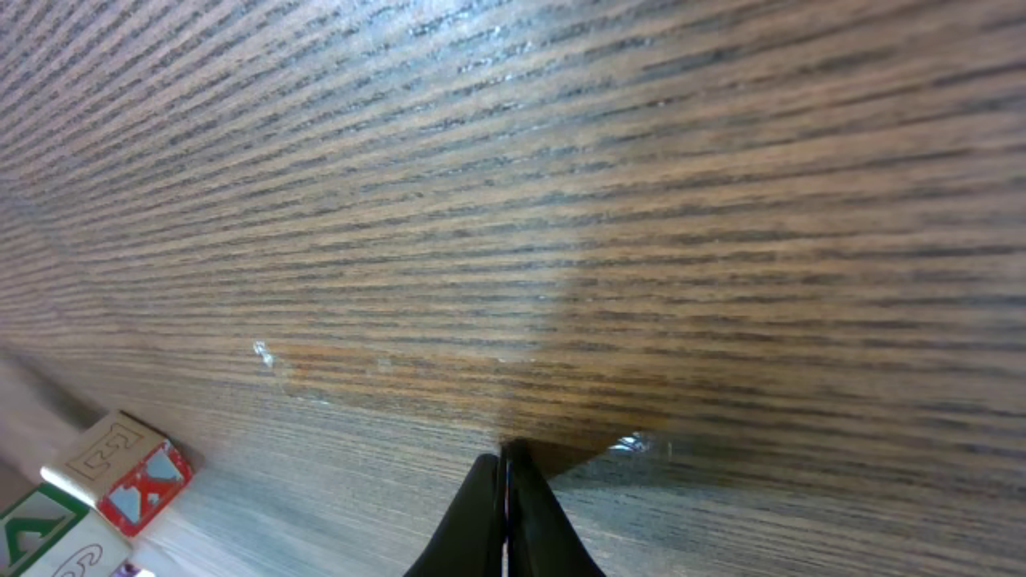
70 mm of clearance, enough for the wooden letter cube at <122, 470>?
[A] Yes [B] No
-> A
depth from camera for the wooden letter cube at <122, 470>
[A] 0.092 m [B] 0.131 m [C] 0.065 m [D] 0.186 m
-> D
